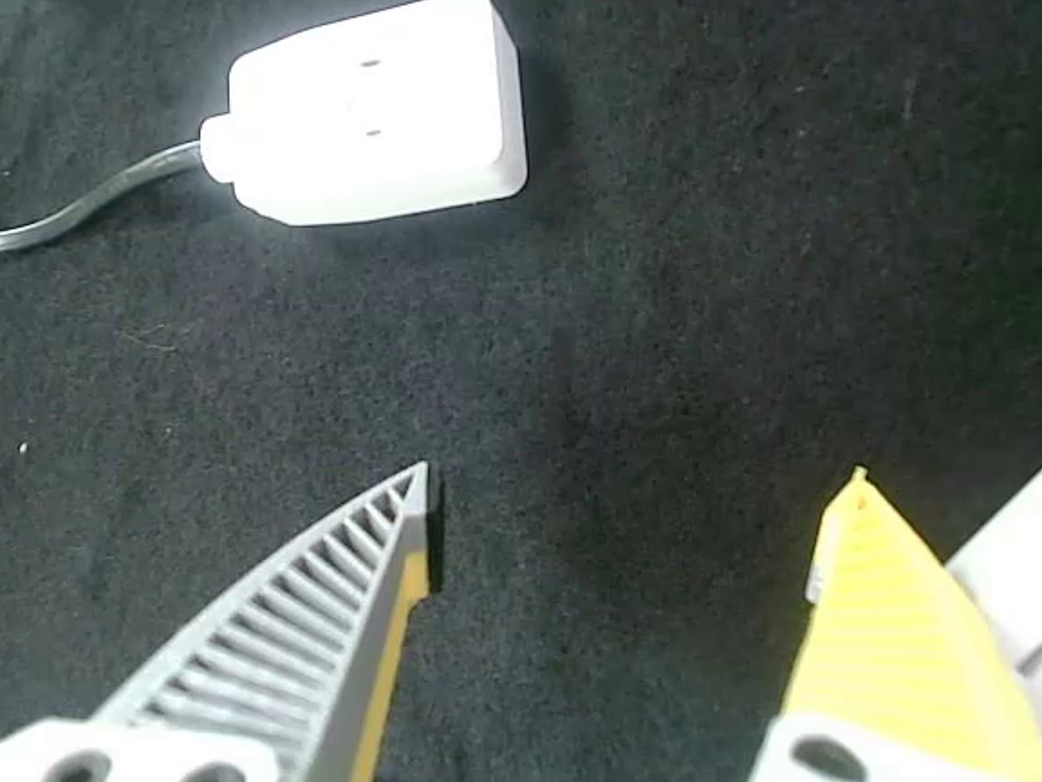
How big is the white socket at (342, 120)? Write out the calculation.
Real span: about 5.1 cm
Opposite edges: (201, 149), (519, 86)
Apparent span = sqrt((519 - 201)^2 + (149 - 86)^2) = 324 px
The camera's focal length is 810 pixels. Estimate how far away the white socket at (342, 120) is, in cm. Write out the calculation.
Depth = focal length * real span / apparent span = 810 * 5.1 / 324 = 12.8 cm
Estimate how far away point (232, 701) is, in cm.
8.1
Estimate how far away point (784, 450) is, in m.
0.112
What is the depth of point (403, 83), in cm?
11.5
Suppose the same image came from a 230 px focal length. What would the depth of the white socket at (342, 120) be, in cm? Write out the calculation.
Depth = focal length * real span / apparent span = 230 * 5.1 / 324 = 3.6 cm
